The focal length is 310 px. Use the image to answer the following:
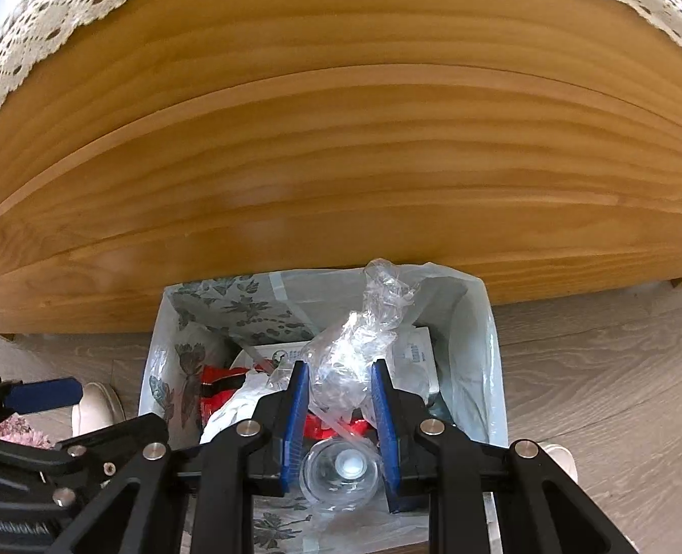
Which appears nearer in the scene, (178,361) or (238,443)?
(238,443)

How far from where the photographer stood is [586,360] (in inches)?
13.64

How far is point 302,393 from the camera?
95 mm

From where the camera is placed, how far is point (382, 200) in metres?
0.174

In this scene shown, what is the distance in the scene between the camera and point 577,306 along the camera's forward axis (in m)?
0.387

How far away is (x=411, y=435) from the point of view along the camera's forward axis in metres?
0.072

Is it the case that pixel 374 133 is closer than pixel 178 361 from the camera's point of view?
Yes

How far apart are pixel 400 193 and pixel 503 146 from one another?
65 millimetres

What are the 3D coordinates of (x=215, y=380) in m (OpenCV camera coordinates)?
(-0.123, 0.100, 0.275)

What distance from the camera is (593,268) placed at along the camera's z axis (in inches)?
10.40

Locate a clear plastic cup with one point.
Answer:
(340,470)

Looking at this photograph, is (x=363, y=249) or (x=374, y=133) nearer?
(x=374, y=133)

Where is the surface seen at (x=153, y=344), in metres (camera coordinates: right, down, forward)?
(-0.156, 0.055, 0.222)

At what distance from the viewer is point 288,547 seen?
0.144m

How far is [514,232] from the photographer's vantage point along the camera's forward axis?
0.206 meters

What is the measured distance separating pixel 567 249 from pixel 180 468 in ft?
1.006

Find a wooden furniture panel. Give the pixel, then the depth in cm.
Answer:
(343,156), 14.4 cm

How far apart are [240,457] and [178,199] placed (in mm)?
148

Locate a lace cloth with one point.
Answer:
(39,20)

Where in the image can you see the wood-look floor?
(596, 359)

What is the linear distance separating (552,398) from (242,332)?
1.329ft
